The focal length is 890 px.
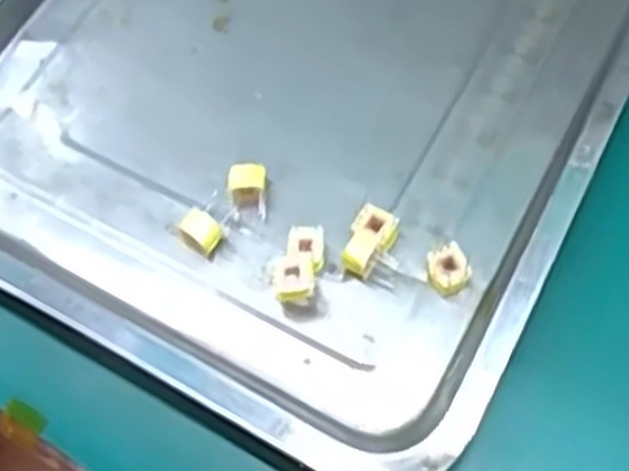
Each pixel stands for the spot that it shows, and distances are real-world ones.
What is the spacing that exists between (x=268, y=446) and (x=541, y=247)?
128mm

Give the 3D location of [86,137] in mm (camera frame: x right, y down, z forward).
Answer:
(-103, -46, 408)

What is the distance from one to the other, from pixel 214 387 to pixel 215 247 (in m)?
0.066

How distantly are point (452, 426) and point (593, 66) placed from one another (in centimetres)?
17.8

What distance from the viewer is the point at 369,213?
0.369 meters

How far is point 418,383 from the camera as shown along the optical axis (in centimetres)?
35.1

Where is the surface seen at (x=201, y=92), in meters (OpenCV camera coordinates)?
(-0.052, -0.067, 0.412)

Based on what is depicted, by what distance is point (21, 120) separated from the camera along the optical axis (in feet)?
1.356

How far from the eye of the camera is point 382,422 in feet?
1.130

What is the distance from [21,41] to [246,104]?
0.380 ft

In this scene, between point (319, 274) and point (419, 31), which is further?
point (419, 31)

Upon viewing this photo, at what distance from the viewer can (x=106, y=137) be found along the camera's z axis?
40.6 centimetres

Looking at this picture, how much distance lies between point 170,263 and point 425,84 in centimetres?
14.0

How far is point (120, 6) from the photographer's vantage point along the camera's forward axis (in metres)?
0.430

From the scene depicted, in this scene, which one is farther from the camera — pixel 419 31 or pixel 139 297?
pixel 419 31

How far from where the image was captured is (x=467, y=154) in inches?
15.24

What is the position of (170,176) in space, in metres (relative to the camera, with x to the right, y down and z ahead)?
(-0.064, -0.027, 0.398)

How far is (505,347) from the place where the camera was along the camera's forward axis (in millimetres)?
336

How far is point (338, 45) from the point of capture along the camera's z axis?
0.422 metres

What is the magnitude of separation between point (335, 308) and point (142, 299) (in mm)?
79
